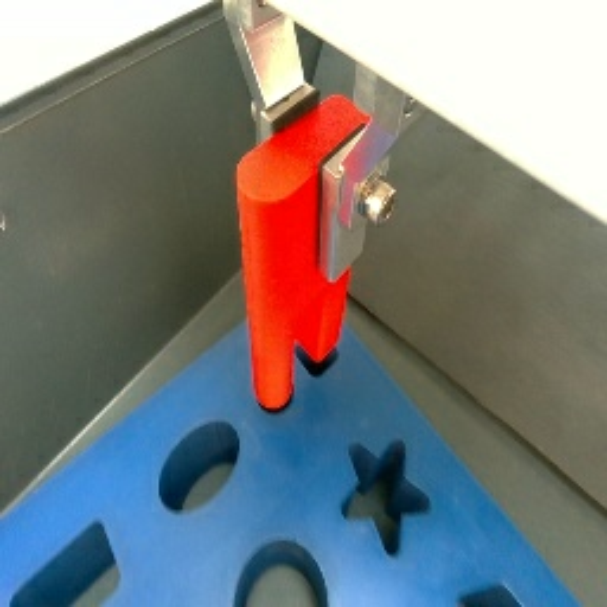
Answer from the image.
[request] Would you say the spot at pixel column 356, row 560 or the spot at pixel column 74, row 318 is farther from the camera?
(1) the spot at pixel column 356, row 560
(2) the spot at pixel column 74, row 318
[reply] (2) the spot at pixel column 74, row 318
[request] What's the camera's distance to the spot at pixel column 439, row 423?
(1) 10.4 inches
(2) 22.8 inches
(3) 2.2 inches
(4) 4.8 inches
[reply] (1) 10.4 inches
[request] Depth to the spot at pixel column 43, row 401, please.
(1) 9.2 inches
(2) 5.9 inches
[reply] (1) 9.2 inches
